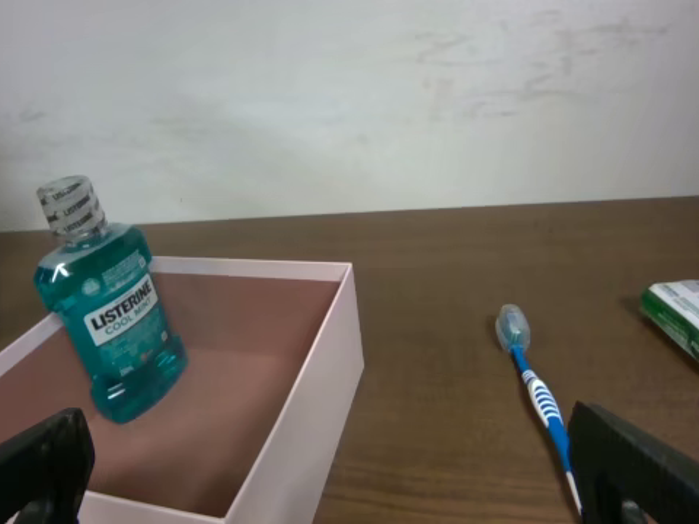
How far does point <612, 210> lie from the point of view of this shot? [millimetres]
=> 566 millimetres
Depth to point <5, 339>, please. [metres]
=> 0.453 metres
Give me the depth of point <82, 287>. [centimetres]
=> 28.4 centimetres
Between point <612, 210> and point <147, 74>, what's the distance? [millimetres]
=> 587 millimetres
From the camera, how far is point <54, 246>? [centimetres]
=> 65.6 centimetres
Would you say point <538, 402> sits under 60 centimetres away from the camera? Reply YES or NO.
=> YES
